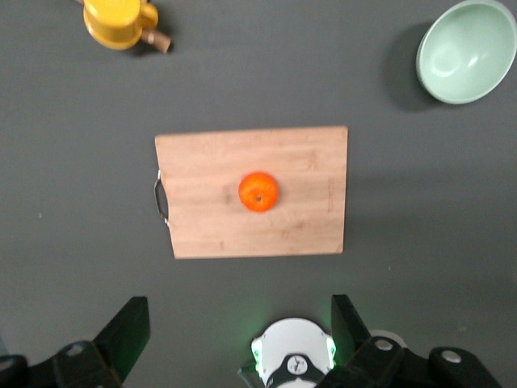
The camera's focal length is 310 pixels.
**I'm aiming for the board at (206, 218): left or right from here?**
left

